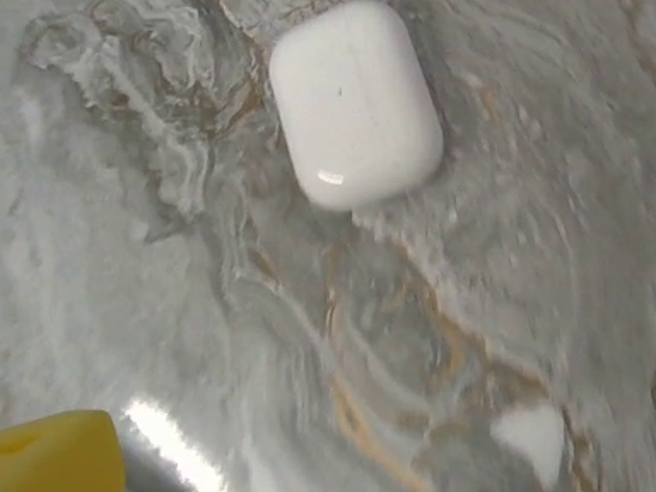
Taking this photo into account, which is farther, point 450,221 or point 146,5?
point 146,5

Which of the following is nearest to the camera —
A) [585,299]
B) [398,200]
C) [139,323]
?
[585,299]

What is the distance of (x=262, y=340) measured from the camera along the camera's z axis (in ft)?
0.689

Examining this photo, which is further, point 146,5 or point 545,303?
point 146,5

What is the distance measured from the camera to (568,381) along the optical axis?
17.8 cm

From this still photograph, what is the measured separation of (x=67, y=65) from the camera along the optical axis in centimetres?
24.7

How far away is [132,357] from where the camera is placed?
0.225 meters

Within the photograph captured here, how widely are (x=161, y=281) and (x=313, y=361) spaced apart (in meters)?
0.058

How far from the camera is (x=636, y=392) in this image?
17.1 centimetres

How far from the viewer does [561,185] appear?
183 mm

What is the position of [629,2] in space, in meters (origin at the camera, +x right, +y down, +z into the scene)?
(0.088, -0.071, 0.180)

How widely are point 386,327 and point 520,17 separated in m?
0.101

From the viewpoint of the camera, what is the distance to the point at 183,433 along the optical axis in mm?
216

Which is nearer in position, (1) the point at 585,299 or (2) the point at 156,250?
(1) the point at 585,299

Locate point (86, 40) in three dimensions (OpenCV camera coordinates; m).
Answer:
(-0.086, -0.074, 0.245)

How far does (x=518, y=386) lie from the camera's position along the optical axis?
0.182m

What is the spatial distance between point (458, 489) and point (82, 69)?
18.8 cm

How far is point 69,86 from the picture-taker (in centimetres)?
24.6

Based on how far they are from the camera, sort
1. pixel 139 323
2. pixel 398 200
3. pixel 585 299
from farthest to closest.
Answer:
pixel 139 323, pixel 398 200, pixel 585 299

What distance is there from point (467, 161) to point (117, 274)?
12.0cm

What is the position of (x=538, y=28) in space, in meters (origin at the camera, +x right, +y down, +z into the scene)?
(0.063, -0.065, 0.189)

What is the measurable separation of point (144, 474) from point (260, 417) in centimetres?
4.2

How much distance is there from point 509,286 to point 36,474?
13.3cm
